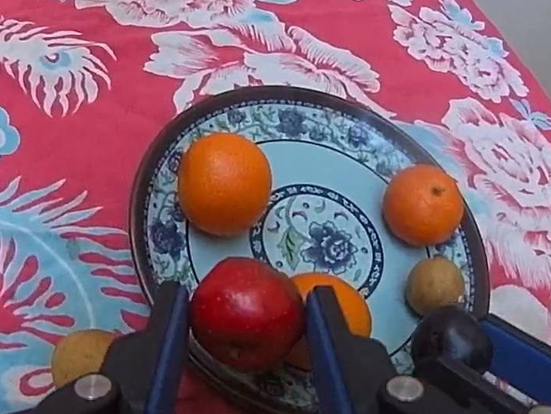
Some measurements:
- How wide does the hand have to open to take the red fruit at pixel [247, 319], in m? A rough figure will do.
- 0.03 meters
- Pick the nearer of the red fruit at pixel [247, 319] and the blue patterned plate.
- The red fruit
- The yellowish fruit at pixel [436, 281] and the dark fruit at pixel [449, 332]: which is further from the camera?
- The yellowish fruit
